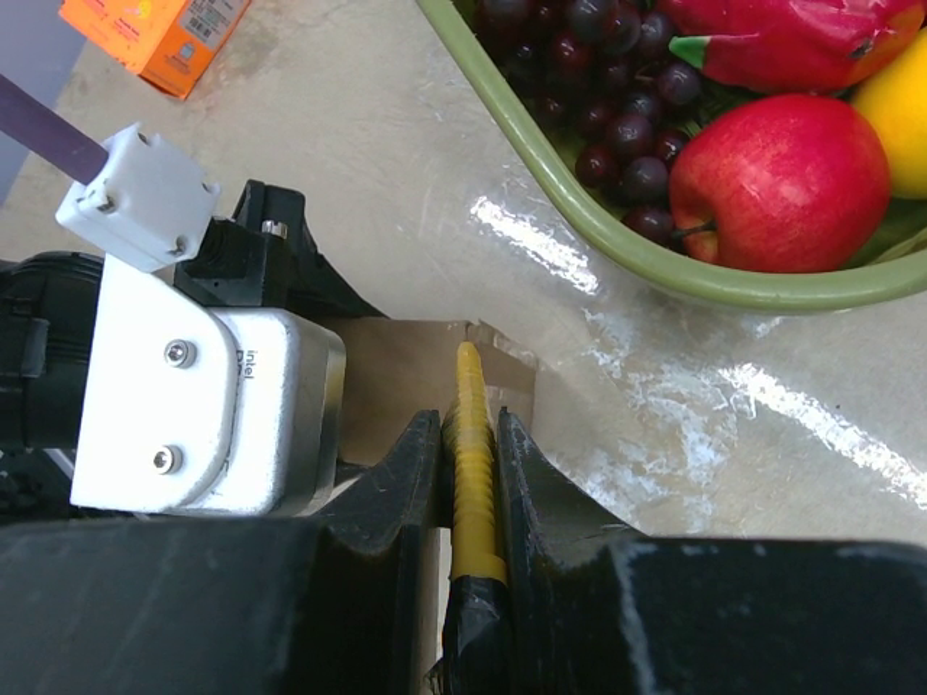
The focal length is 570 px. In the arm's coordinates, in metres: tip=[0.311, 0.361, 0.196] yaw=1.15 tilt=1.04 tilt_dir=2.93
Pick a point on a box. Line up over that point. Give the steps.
Box: pixel (165, 42)
Spot straight below the gripper: (469, 424)
Gap right in the picture ≈ -0.270 m
Gap up in the picture ≈ 0.265 m
Picture right, in the arm's axes = (cos(yaw), sin(yaw)) = (cos(1.15), sin(1.15)) = (0.408, 0.913)
Picture up, in the arm's axes = (-sin(yaw), cos(yaw)) = (-0.913, 0.408)
Move = gap right × picture right + gap up × picture up = -0.270 × (0.408, 0.913) + 0.265 × (-0.913, 0.408) = (-0.352, -0.138) m
New position = tip + move = (0.311, 0.361) + (-0.352, -0.138) = (-0.041, 0.223) m
Length of the move = √((-0.352)² + (-0.138)²) = 0.378 m
Already lined up (within 0.02 m)? 0.378 ≥ 0.02, so no
